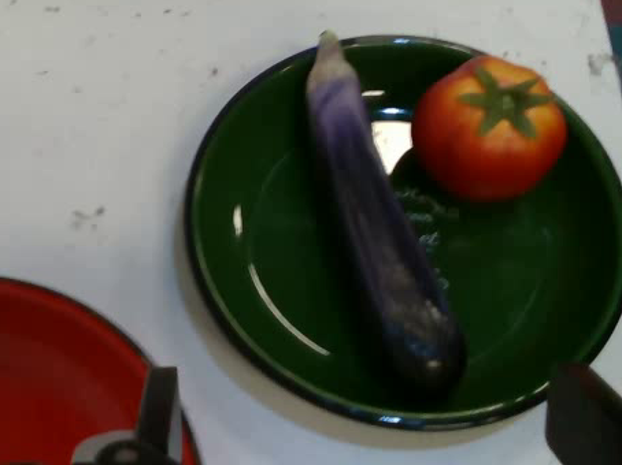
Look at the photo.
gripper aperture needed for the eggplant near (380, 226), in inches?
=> roughly 1.4 inches
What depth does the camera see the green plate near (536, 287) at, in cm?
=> roughly 43.6 centimeters
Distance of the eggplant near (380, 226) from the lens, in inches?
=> roughly 16.1 inches
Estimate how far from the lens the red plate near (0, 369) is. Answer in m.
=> roughly 0.416 meters
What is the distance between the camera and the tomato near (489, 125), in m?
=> roughly 0.411 meters
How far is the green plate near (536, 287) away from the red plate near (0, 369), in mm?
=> roughly 279 millimeters
